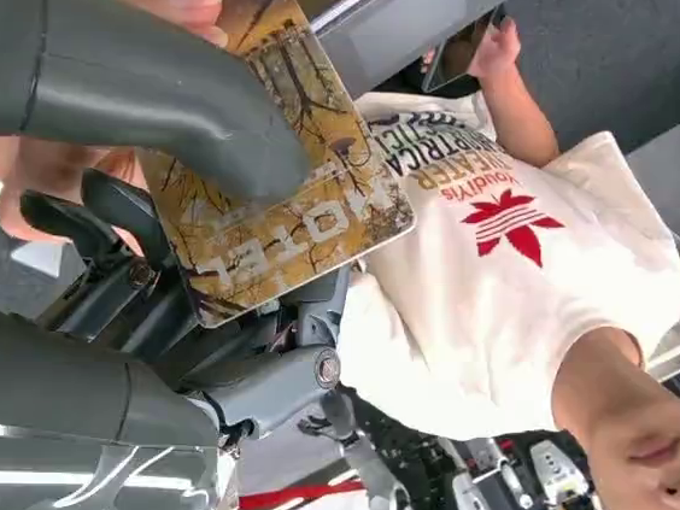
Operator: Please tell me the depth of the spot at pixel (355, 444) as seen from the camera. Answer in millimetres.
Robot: Estimated at 1772 mm.
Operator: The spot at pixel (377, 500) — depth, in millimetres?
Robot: Around 1653 mm.
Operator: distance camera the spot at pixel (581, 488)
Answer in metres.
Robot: Around 3.653 m.
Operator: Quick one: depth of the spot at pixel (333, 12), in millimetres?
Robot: About 202 mm.
